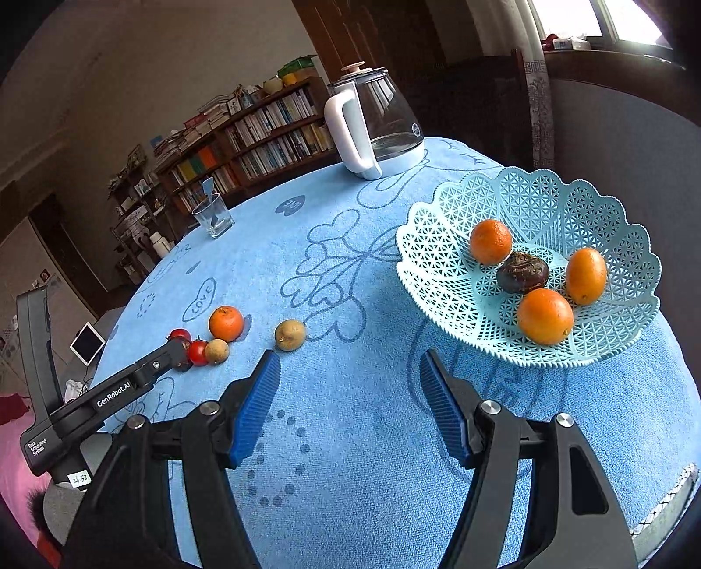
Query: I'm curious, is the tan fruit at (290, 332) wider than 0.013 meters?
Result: yes
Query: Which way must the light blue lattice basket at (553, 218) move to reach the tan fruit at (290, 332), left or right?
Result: left
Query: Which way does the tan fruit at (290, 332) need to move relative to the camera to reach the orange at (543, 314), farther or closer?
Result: closer
